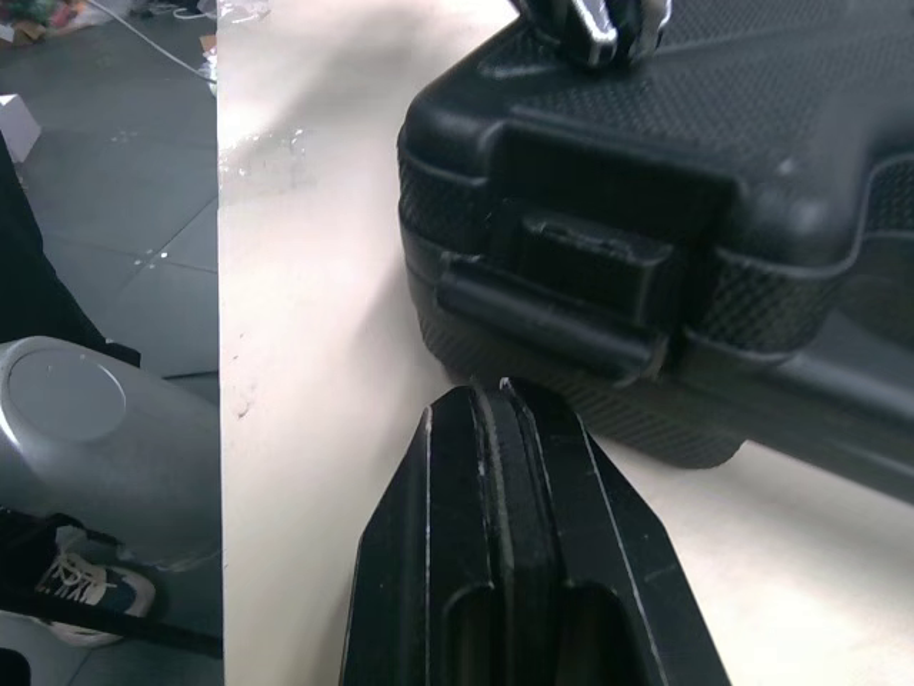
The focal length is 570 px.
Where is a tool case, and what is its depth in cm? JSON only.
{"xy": [671, 239], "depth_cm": 7.1}
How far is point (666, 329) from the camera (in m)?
0.076
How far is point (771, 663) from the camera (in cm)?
8.2
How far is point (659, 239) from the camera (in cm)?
7.2
